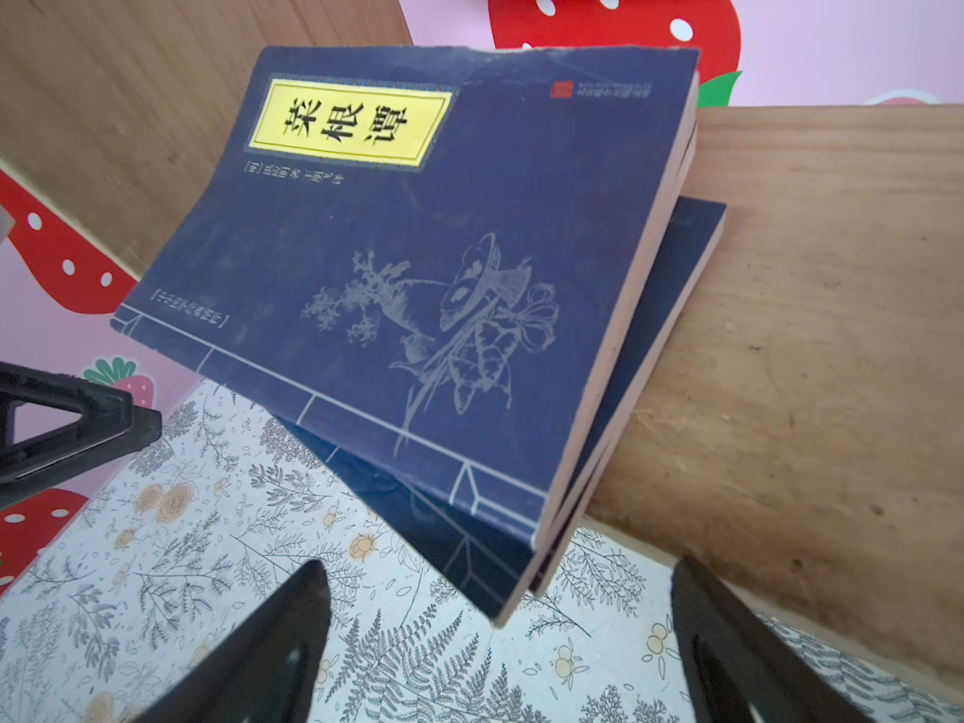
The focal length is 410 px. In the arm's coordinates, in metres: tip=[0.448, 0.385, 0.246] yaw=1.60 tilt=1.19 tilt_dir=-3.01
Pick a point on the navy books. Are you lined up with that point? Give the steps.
Navy books: at (397, 282)
Where the gripper would land if it went straight down: (502, 586)
Error right in the picture ≈ -0.023 m
Error up in the picture ≈ 0.066 m
Picture right, in the arm's axes = (cos(yaw), sin(yaw)) = (cos(1.60), sin(1.60)) = (-0.029, 1.000)
Picture up, in the arm's axes = (-sin(yaw), cos(yaw)) = (-1.000, -0.029)
Move = error right · picture right + error up · picture up = -0.023 · (-0.029, 1.000) + 0.066 · (-1.000, -0.029) = (-0.065, -0.025) m
Target = tip + move = (0.448, 0.385) + (-0.065, -0.025) = (0.383, 0.360) m
Length of the move = √((-0.065)² + (-0.025)²) = 0.070 m
Lined up (within 0.02 m)? 0.070 ≥ 0.02, so no
